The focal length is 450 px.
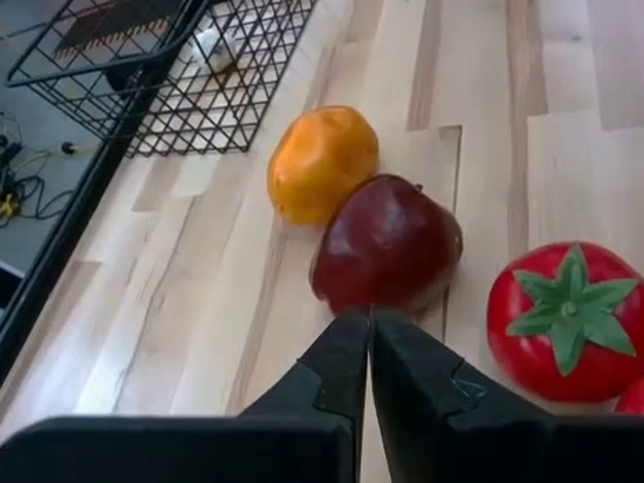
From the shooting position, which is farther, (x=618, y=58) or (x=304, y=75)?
(x=304, y=75)

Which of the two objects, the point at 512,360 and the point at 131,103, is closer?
the point at 512,360

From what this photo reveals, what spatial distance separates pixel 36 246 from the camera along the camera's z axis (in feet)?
6.756

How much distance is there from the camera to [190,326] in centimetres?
32.9

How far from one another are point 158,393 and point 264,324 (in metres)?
0.088

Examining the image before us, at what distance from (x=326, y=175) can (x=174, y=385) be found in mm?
176

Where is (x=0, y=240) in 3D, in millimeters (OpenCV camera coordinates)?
(-1589, -4, 2217)

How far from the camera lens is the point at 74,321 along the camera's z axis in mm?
382

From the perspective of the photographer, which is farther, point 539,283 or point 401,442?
point 539,283

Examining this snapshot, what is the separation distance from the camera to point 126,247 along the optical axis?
15.97 inches

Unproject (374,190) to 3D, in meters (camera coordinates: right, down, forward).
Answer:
(0.027, -0.026, 0.230)

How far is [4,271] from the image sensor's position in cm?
158.2

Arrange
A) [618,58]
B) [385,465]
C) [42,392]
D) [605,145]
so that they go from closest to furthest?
[385,465] → [605,145] → [618,58] → [42,392]

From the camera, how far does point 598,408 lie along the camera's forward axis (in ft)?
0.667

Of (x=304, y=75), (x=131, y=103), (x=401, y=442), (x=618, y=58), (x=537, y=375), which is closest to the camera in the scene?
(x=401, y=442)

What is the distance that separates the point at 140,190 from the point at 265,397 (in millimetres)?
424

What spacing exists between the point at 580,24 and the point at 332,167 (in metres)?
0.226

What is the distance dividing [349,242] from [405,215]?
0.031 meters

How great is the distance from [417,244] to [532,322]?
0.211 feet

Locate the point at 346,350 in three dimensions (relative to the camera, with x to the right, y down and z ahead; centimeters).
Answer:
(0.4, 1.9, 7.9)

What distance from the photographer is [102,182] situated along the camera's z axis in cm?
46.7

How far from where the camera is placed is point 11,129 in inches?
111.22

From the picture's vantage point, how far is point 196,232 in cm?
38.1
